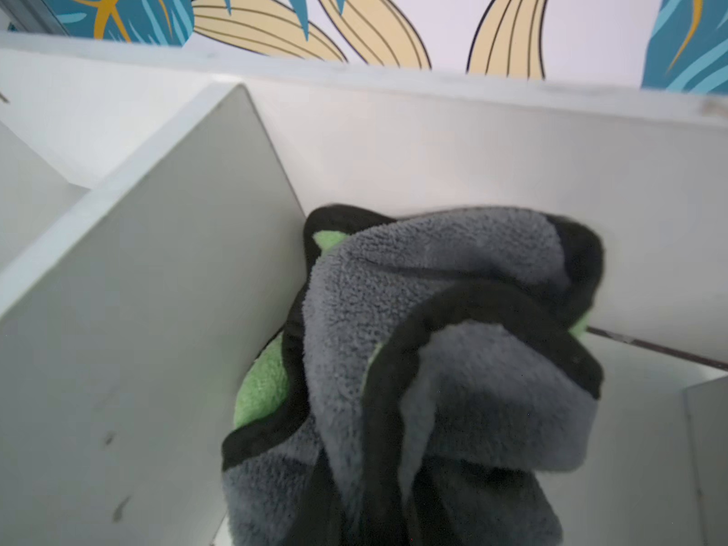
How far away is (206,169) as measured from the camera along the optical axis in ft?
0.292

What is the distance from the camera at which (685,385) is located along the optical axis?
0.130 m

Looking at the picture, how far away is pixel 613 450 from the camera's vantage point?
0.123m

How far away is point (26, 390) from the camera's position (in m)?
0.064

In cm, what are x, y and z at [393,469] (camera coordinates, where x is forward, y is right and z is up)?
(6.7, 0.7, -4.0)

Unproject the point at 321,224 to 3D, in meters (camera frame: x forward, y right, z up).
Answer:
(0.123, -0.017, 0.018)

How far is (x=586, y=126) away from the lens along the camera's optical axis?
66 millimetres

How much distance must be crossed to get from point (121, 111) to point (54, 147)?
0.088 meters

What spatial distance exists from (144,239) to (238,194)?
0.031m

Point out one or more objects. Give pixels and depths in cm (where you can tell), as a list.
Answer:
- cloth [442,331]
- divider [133,292]: 7.9 cm

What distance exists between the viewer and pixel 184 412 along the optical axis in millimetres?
101

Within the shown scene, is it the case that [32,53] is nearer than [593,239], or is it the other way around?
[593,239]

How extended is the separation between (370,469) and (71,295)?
73 mm

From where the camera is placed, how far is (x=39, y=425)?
67mm

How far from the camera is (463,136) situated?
7.8cm

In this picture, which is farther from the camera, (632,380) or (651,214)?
(632,380)

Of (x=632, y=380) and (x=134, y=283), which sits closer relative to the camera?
(x=134, y=283)
